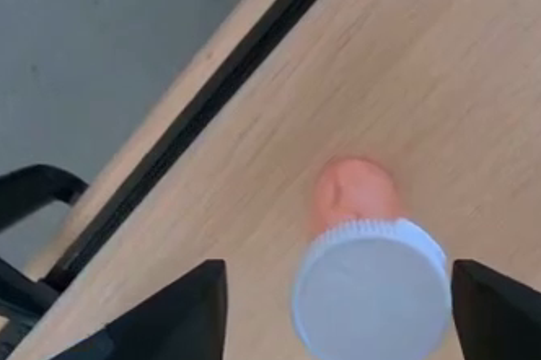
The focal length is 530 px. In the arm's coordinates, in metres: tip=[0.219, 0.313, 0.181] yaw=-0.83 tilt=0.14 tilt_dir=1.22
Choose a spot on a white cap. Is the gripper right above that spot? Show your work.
White cap: at (372, 284)
Where the gripper would land: (351, 282)
Error right in the picture ≈ 0.002 m
Error up in the picture ≈ 0.010 m
Picture right, in the arm's axes = (cos(yaw), sin(yaw)) = (cos(-0.83), sin(-0.83)) = (0.675, -0.738)
Picture up, in the arm's axes = (-sin(yaw), cos(yaw)) = (0.738, 0.675)
Move = error right · picture right + error up · picture up = 0.002 · (0.675, -0.738) + 0.010 · (0.738, 0.675) = (0.009, 0.005) m
Target = tip + move = (0.219, 0.313) + (0.009, 0.005) = (0.228, 0.318) m
Length of the move = √(0.009² + 0.005²) = 0.010 m
Lined up (within 0.02 m)? 0.010 < 0.02, so yes
